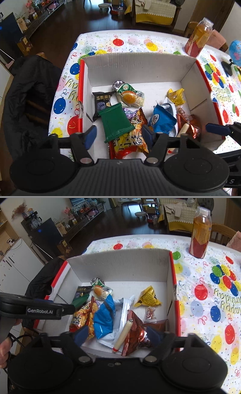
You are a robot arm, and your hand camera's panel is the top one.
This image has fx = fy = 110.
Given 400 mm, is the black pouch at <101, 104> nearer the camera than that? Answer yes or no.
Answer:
yes
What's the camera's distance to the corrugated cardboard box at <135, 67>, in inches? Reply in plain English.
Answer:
The corrugated cardboard box at <135, 67> appears at a camera distance of 9.9 in.
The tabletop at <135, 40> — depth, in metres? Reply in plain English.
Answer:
The depth of the tabletop at <135, 40> is 0.394 m.
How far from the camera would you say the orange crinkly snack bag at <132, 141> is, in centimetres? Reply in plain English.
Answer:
The z-distance from the camera to the orange crinkly snack bag at <132, 141> is 18.0 cm.
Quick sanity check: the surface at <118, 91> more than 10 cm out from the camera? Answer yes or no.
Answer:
yes
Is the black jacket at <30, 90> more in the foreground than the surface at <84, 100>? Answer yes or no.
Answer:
no
